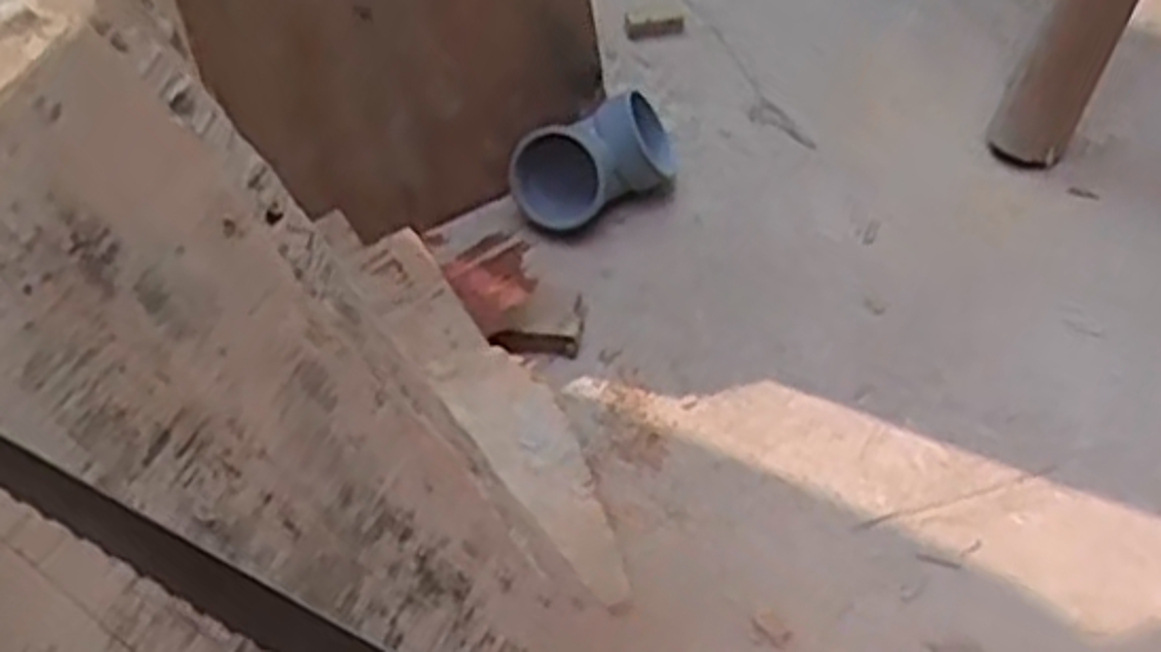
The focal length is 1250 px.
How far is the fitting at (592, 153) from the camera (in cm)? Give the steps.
Endpoints: (514, 201), (665, 127)
True size ≈ 11.3 cm
Apparent size = sqrt((665 - 514)^2 + (201 - 127)^2) = 168 px
Depth = focal length * true size / apparent size = 1250 * 11.3 / 168 = 84.1 cm
